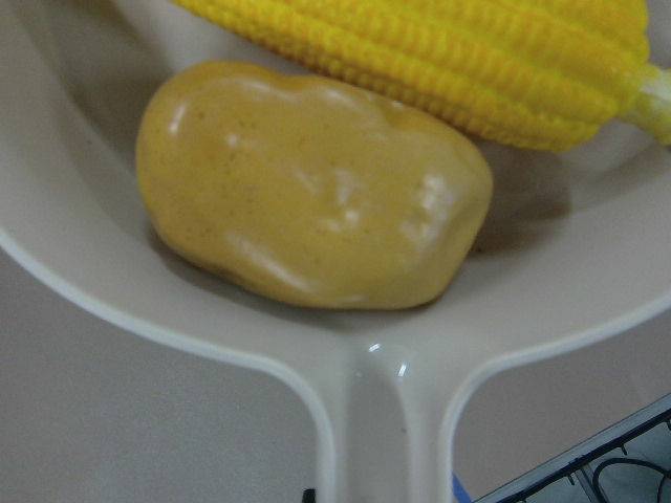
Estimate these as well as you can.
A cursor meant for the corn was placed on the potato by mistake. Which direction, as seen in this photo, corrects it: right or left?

right

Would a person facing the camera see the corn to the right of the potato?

no

